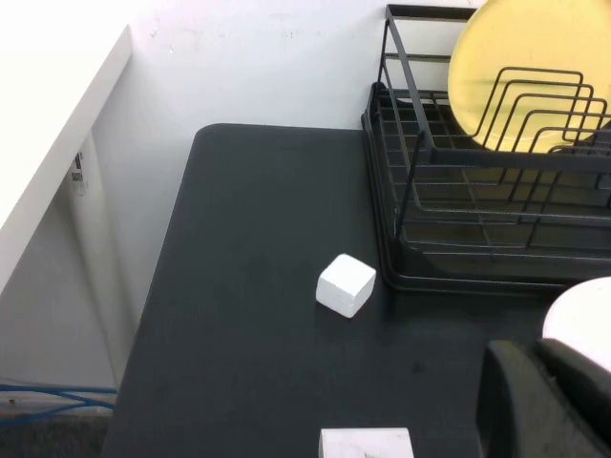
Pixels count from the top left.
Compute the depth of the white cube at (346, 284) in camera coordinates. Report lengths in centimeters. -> 45.5
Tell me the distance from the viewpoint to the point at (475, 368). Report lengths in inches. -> 17.0
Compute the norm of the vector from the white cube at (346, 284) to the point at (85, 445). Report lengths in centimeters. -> 93.4
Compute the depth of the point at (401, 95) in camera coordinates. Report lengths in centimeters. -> 73.2
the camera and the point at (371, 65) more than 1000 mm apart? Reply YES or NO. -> NO
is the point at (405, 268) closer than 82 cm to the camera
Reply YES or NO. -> YES
